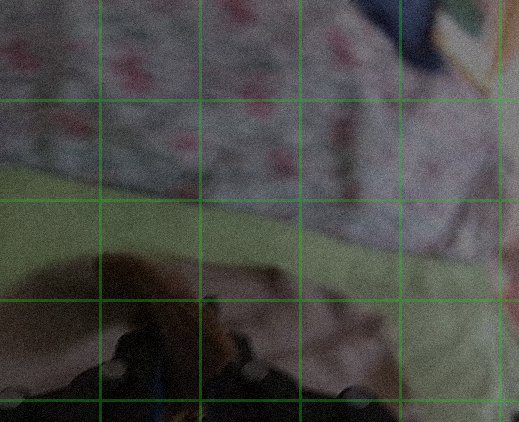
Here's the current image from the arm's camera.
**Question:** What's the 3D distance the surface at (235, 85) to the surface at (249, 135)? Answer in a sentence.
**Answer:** The distance from the surface at (235, 85) to the surface at (249, 135) is 2.9 inches.

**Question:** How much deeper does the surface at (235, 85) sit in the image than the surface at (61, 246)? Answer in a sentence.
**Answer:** Relative to the surface at (61, 246), the surface at (235, 85) is further back by 2.1 inches.

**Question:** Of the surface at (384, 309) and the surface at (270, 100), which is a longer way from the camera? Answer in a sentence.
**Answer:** For the surface at (384, 309) versus the surface at (270, 100), the deeper object is the surface at (384, 309).

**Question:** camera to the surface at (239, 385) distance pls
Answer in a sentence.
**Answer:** The surface at (239, 385) lies at roughly 3.0 inches from the camera.

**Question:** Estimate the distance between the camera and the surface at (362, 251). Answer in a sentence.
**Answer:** The z-distance from the camera to the surface at (362, 251) is 24.2 inches.

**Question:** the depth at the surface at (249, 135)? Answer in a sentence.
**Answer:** Looking through the camera, the surface at (249, 135) is about 16.4 inches away.

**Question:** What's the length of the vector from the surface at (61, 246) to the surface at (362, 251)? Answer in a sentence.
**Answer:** The distance separating the surface at (61, 246) and the surface at (362, 251) is roughly 20.1 inches.

